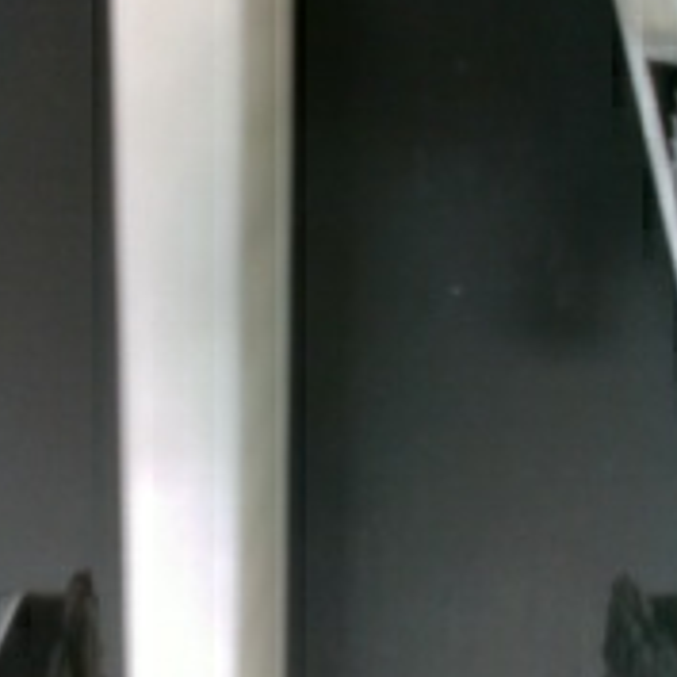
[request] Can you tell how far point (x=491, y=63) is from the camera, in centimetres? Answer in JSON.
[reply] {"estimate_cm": 11.1}
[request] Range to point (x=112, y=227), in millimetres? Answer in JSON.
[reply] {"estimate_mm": 130}
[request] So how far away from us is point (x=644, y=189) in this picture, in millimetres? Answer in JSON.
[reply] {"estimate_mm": 110}
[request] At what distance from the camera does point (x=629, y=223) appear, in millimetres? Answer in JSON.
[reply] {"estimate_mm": 111}
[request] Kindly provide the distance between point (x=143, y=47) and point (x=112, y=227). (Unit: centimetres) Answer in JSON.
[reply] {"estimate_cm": 4.4}
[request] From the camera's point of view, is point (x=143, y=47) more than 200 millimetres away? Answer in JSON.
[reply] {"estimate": false}
